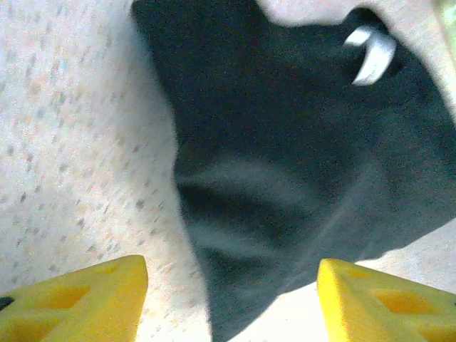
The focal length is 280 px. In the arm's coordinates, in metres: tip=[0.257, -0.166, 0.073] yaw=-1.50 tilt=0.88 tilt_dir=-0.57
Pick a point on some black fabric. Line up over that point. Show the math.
Black fabric: at (304, 167)
Going straight down, the gripper lands at: (162, 256)
Gap right in the image ≈ 0.050 m
Gap up in the image ≈ 0.044 m
Image right, in the arm's axes = (cos(yaw), sin(yaw)) = (cos(-1.50), sin(-1.50)) = (0.071, -0.997)
Image up, in the arm's axes = (-sin(yaw), cos(yaw)) = (0.997, 0.071)
Move = gap right × image right + gap up × image up = 0.050 × (0.071, -0.997) + 0.044 × (0.997, 0.071) = (0.047, -0.047) m
Target = tip + move = (0.257, -0.166) + (0.047, -0.047) = (0.304, -0.213) m
Length of the move = √(0.047² + (-0.047)²) = 0.066 m
Lined up before the move (within 0.02 m)? 0.066 ≥ 0.02, so no
